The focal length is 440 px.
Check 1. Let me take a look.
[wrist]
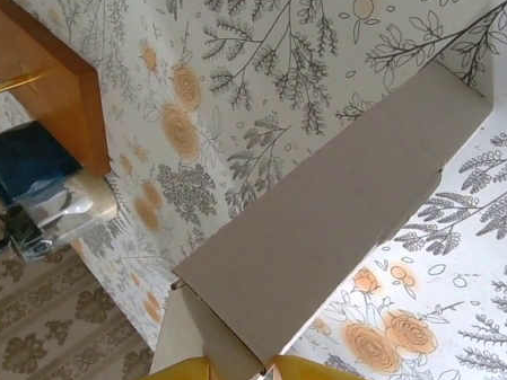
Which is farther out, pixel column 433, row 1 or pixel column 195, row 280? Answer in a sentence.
Of pixel column 433, row 1 and pixel column 195, row 280, the one sitting further away is pixel column 433, row 1.

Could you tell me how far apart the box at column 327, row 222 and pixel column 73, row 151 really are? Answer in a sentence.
distance from the box at column 327, row 222 to pixel column 73, row 151 is roughly 39.3 centimetres

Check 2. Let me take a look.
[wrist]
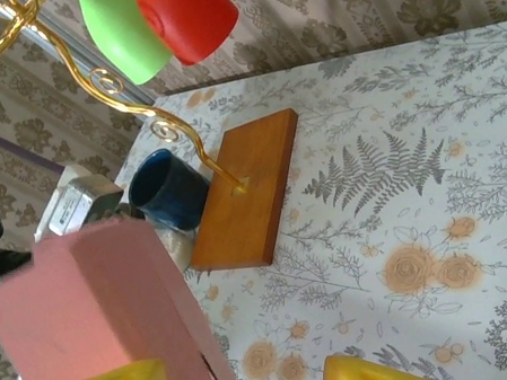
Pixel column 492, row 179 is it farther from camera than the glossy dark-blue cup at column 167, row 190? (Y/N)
N

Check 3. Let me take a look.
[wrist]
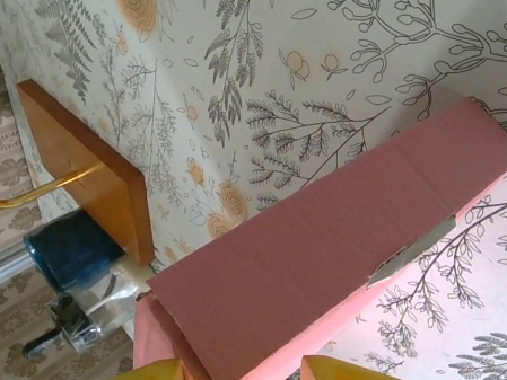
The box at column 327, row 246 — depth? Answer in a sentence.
In this image, the depth of the box at column 327, row 246 is roughly 10.5 centimetres.

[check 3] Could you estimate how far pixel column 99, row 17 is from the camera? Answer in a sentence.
The depth of pixel column 99, row 17 is 31.2 centimetres.

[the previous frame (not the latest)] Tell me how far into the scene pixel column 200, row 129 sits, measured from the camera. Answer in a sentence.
The range from the camera to pixel column 200, row 129 is 73.8 centimetres.

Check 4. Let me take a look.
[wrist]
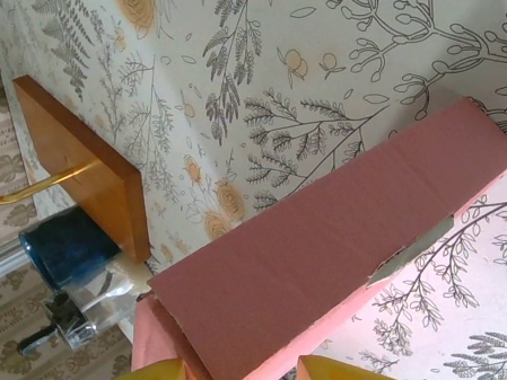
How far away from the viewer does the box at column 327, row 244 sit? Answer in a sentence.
The camera is separated from the box at column 327, row 244 by 10.5 centimetres.

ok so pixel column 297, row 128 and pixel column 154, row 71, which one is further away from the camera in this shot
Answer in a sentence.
Measured from the camera, the farther of pixel column 297, row 128 and pixel column 154, row 71 is pixel column 154, row 71.

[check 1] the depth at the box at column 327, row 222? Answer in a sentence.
The estimated depth of the box at column 327, row 222 from the camera is 11.2 centimetres.

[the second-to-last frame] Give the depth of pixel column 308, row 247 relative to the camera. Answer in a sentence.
Pixel column 308, row 247 lies at roughly 10.4 centimetres from the camera.

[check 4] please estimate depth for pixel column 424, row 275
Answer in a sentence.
Measured from the camera, pixel column 424, row 275 is 20.5 centimetres away.

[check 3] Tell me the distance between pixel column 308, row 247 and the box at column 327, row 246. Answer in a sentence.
In the real scene, pixel column 308, row 247 and the box at column 327, row 246 are separated by 0.5 centimetres, point to point.

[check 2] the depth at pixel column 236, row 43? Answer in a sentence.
Relative to the camera, pixel column 236, row 43 sits at a depth of 67.5 centimetres.

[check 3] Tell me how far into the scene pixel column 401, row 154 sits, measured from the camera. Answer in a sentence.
Measured from the camera, pixel column 401, row 154 is 13.2 centimetres away.

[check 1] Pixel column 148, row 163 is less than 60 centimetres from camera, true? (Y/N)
Y

